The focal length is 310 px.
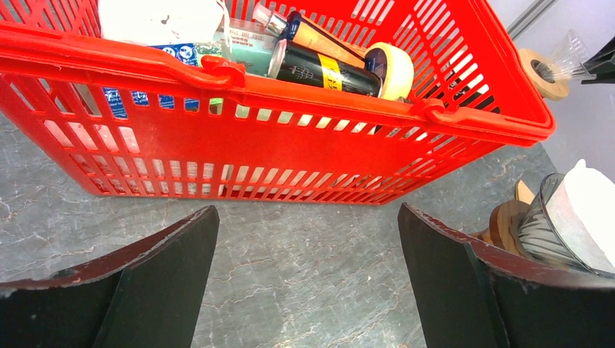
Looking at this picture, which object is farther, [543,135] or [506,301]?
[543,135]

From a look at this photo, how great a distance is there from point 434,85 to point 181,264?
15.42 inches

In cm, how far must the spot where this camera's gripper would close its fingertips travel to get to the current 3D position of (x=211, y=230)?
4.5

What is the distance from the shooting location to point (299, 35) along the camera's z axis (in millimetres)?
412

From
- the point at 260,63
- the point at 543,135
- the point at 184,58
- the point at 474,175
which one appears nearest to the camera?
the point at 543,135

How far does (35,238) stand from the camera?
302 millimetres

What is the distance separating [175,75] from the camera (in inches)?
6.33

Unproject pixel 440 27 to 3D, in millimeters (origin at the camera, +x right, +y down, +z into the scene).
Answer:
(166, -191, 404)

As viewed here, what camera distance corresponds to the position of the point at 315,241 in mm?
407

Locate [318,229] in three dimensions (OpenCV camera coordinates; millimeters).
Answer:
(8, 73, 417)

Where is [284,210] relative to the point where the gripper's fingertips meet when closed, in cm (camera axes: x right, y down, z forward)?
(-3.5, 2.9, 26.3)

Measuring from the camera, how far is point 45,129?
0.708ft

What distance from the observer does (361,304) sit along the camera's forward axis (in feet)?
1.27

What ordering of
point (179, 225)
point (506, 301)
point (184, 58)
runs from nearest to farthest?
point (506, 301), point (179, 225), point (184, 58)

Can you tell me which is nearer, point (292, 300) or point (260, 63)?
point (292, 300)

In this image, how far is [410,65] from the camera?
439mm

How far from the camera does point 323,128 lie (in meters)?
0.24

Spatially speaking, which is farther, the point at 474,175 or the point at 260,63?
the point at 474,175

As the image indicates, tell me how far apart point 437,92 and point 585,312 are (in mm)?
392

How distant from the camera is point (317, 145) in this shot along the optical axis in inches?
10.61

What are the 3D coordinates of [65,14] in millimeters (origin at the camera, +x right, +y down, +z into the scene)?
(-236, -153, 297)

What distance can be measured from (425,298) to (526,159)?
713 mm

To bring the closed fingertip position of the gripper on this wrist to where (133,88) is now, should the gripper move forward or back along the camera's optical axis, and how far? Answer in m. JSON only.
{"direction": "forward", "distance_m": 0.020}

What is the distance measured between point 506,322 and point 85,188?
14.41 inches

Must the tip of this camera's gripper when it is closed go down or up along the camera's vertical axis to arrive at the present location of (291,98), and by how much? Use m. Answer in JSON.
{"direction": "up", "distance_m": 0.065}

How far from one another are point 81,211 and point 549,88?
73.2cm

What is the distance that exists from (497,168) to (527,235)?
13.71 inches
